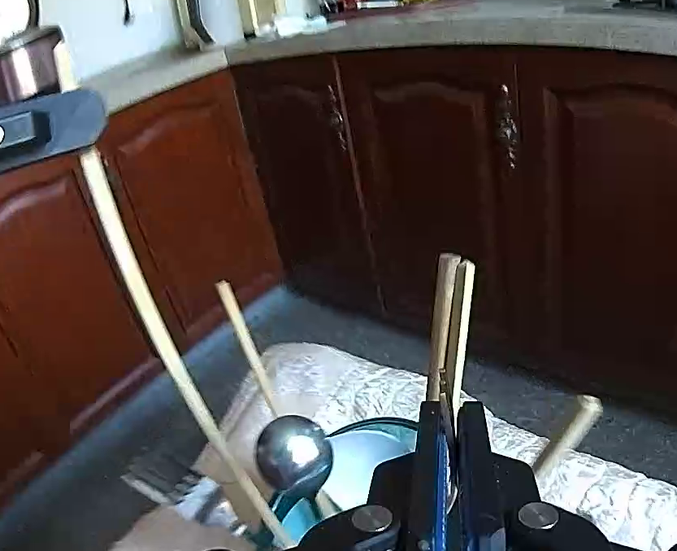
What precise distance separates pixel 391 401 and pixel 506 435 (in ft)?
0.32

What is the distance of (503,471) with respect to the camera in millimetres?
91

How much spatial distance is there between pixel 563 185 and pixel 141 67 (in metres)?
1.21

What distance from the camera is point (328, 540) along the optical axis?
7.4cm

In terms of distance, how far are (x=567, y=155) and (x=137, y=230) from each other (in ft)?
3.18

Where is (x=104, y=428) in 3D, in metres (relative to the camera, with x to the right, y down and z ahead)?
(-0.645, 0.393, 1.205)

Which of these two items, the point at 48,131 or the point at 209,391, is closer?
the point at 48,131

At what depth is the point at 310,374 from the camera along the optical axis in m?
0.43

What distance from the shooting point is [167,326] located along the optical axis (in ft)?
4.25

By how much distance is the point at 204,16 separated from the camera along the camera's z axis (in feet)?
3.92

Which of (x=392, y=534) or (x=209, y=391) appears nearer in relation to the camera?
(x=392, y=534)

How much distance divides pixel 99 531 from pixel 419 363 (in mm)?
918

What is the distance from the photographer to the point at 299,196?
4.255ft

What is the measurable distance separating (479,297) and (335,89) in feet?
1.77

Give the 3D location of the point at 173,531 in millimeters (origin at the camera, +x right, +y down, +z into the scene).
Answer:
(-149, 211, 372)

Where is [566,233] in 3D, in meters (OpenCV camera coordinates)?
(0.396, -0.077, 0.811)

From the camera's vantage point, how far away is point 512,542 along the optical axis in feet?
0.24

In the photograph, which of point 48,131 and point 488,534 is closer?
point 488,534

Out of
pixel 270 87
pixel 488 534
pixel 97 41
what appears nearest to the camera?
pixel 488 534

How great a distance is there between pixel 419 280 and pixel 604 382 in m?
0.48

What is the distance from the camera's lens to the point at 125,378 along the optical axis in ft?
4.04

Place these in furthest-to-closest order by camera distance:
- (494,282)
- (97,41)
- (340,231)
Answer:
(97,41) → (340,231) → (494,282)

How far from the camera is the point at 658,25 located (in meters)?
0.51
